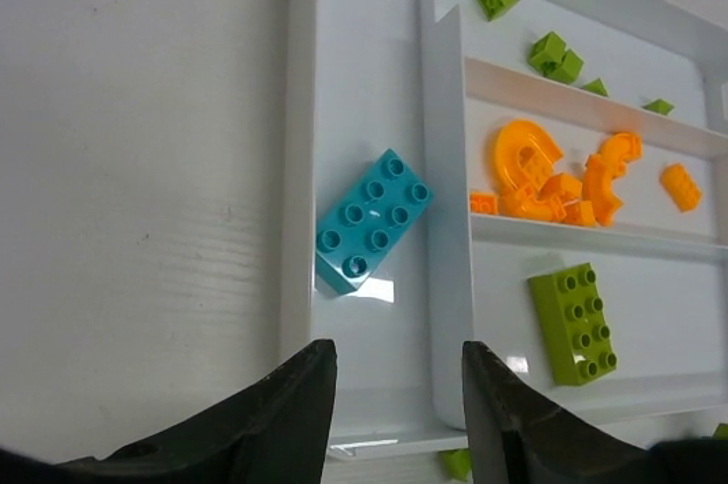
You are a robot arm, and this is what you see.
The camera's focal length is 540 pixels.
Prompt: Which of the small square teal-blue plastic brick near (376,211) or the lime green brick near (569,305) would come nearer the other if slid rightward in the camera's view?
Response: the small square teal-blue plastic brick

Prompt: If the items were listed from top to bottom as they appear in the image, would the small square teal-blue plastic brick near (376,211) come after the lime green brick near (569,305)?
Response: no

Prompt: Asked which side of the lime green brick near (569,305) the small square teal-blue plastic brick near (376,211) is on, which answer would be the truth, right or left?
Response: left

